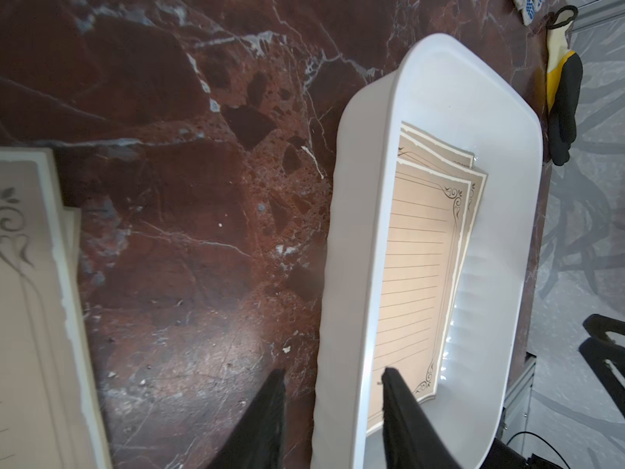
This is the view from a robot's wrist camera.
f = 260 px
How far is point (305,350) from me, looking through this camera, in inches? I'd say 8 inches.
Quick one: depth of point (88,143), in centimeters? Depth: 12 centimeters.
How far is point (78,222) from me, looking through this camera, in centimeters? I'd estimate 13 centimeters.
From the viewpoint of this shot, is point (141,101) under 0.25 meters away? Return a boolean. True
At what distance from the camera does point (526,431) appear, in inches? Looks like 26 inches.
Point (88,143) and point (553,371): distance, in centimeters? It's about 92 centimeters.
